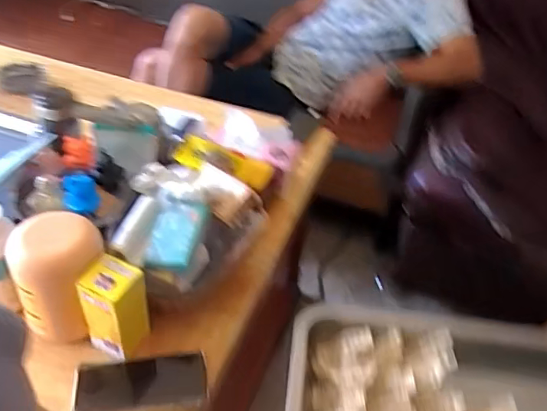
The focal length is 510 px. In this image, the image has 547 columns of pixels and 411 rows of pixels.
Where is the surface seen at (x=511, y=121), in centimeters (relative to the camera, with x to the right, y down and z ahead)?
(63.5, -22.4, 137.5)

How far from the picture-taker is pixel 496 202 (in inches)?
49.57

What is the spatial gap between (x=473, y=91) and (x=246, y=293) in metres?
0.887

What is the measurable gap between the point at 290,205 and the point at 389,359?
46.4 cm

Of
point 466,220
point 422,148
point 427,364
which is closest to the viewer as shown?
point 427,364

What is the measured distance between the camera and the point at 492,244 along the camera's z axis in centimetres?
132.6

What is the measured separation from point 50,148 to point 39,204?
0.331 feet

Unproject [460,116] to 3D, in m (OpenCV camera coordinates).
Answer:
(0.505, -0.238, 1.387)

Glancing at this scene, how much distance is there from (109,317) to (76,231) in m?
0.120

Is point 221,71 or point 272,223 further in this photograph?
point 221,71

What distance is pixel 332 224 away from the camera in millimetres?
1768

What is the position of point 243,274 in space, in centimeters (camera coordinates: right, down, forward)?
(-4.6, 10.5, 78.2)

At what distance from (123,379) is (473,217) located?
36.49 inches

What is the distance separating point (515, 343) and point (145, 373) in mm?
541

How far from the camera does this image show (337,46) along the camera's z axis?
1.628 metres

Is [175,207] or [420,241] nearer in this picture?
[175,207]

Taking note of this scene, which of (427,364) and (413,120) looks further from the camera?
(413,120)

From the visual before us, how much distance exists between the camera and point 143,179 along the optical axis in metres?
0.785

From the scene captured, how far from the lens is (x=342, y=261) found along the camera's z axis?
1599 millimetres

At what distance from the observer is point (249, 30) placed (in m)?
1.649

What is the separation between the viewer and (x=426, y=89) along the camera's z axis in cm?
132.1

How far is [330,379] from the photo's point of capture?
0.517m

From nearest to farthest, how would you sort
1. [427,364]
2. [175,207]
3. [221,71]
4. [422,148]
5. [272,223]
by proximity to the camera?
[427,364]
[175,207]
[272,223]
[422,148]
[221,71]
